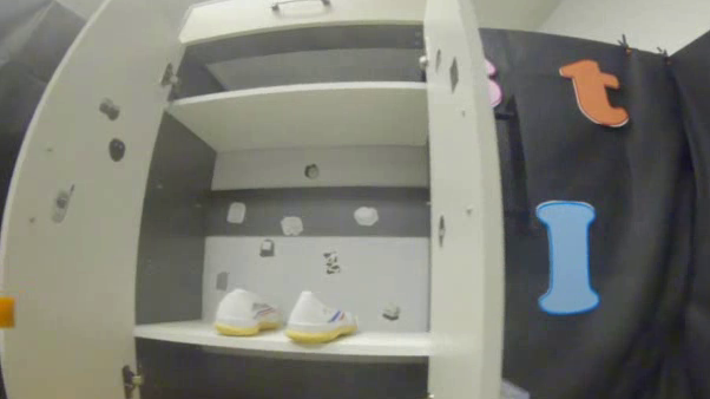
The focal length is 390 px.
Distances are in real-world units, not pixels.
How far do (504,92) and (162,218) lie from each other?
37.14 inches

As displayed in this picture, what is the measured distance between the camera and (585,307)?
77.5 centimetres

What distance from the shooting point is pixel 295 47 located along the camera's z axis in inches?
29.07

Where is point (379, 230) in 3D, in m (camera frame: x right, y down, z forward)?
(0.052, 0.076, 0.807)

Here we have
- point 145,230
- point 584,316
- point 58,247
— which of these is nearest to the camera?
point 58,247

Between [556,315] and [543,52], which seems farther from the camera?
[543,52]

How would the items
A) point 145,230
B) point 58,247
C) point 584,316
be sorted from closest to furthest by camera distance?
1. point 58,247
2. point 145,230
3. point 584,316

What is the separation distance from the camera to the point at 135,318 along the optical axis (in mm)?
537

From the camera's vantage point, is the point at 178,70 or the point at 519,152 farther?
the point at 519,152

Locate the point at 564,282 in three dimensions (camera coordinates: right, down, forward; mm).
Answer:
(515, 212, 803)

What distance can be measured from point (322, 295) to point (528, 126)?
0.74 metres

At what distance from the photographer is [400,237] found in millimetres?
798

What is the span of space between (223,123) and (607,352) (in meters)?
1.10

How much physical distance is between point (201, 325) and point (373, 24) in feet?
2.40

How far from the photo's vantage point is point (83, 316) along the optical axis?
396mm

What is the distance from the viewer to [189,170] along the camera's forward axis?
0.76 meters

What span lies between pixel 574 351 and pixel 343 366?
0.58 meters

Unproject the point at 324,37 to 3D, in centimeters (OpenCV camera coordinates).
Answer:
(-6.4, -37.8, 70.2)

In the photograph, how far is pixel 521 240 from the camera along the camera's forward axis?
85.3 cm

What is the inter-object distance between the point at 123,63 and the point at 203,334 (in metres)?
0.51

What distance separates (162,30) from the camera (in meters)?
0.58

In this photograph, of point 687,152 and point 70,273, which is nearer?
point 70,273

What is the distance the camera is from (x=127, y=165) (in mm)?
532
